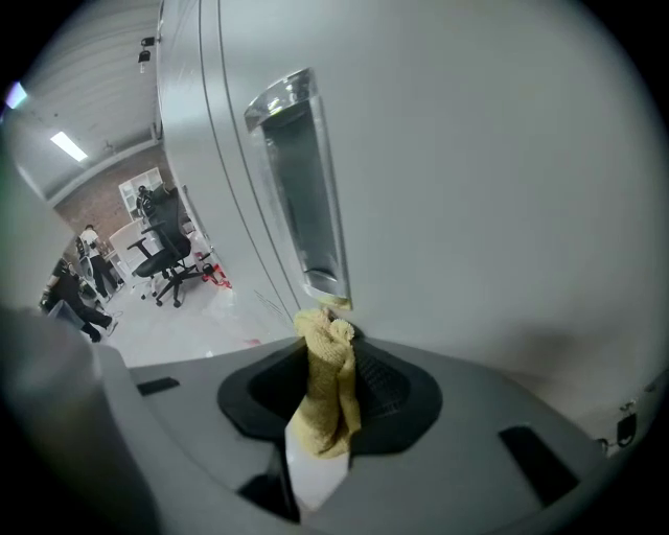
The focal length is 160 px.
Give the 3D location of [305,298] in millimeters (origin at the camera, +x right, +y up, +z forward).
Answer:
(-22, -27, 119)

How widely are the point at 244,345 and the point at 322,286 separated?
0.70 m

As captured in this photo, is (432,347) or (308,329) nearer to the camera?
(432,347)

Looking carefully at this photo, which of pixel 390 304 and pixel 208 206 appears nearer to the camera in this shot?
pixel 390 304

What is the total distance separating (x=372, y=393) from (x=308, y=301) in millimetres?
76

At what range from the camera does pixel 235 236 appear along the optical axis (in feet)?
0.46

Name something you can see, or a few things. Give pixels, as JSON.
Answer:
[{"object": "locker door", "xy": [480, 188]}]

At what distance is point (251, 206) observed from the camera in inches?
3.59

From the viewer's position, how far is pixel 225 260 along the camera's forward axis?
0.24 meters

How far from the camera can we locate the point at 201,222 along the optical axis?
0.739 ft

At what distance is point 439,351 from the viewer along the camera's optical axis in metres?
0.07

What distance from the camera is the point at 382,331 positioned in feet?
0.27

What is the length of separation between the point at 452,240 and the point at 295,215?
0.06 metres

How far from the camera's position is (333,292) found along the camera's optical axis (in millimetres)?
88

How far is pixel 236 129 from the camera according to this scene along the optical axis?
6.0 cm

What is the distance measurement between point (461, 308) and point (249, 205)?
12.4cm

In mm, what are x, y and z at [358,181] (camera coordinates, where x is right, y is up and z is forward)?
(7, 26, 46)

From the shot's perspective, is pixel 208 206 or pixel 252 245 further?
pixel 208 206
